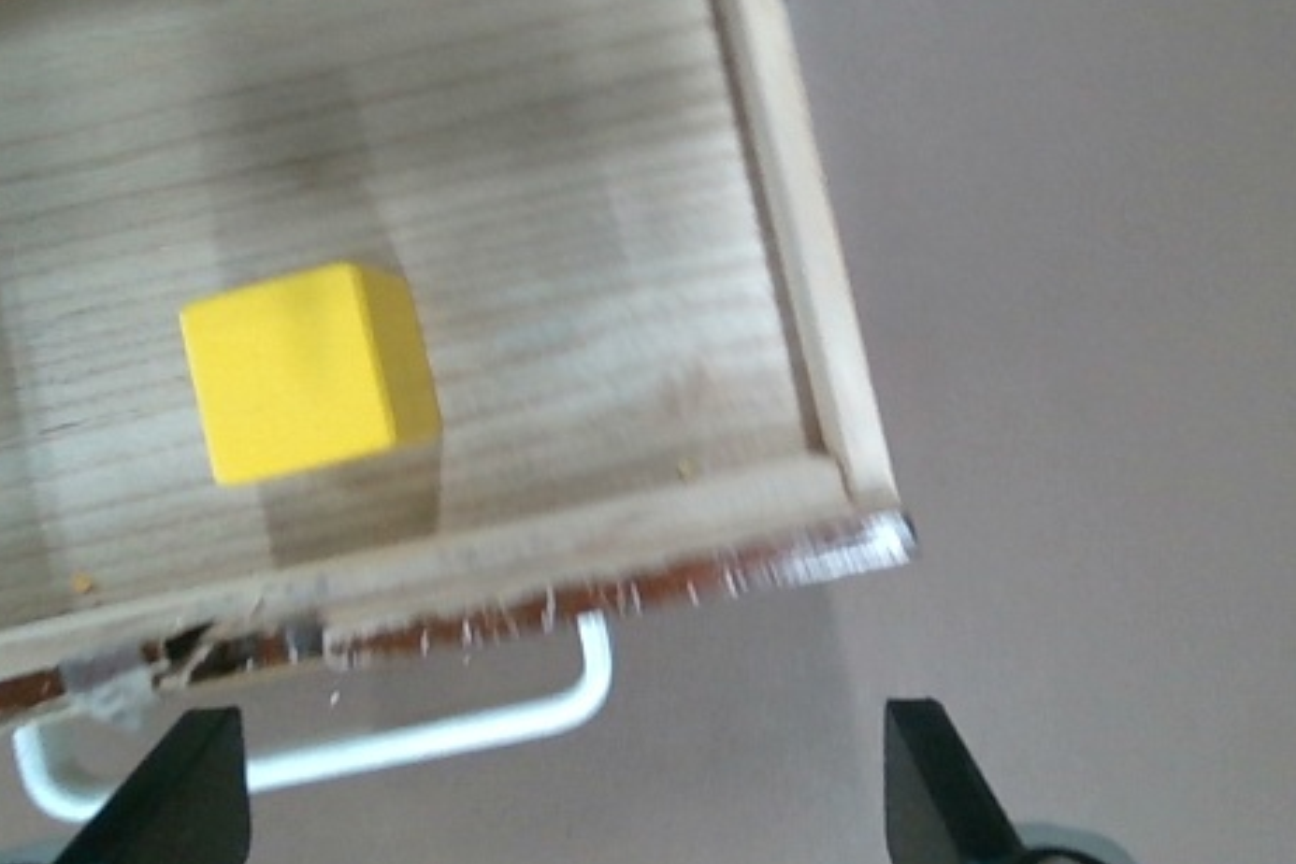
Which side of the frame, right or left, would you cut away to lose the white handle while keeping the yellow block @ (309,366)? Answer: left
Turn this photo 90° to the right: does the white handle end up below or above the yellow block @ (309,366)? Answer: above
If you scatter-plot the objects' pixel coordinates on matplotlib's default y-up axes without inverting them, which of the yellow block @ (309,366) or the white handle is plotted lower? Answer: the yellow block
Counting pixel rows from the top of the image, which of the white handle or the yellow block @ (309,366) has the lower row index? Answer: the yellow block
